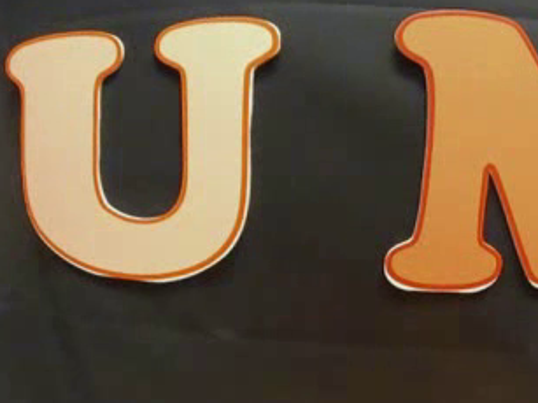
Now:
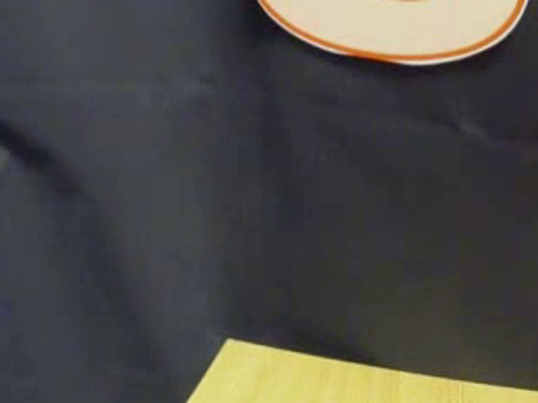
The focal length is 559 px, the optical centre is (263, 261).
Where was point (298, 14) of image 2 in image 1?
[66, 241]
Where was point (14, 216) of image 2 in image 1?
out of view
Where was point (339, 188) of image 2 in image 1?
[120, 387]
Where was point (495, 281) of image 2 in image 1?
out of view
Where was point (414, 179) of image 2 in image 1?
[181, 375]
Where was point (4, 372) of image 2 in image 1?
out of view
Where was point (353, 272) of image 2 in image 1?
out of view
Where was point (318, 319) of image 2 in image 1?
out of view
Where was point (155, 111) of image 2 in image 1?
out of view
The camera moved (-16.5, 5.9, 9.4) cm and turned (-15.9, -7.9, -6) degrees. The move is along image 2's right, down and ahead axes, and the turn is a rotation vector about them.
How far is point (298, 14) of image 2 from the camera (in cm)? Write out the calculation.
Same point in image 1: (66, 241)
Lens distortion: too large to triangulate
Depth by eye ~ 50.8 cm
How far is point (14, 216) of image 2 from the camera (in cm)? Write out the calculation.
Same point in image 1: out of view, so can't triangulate
Depth by eye ~ 55.8 cm
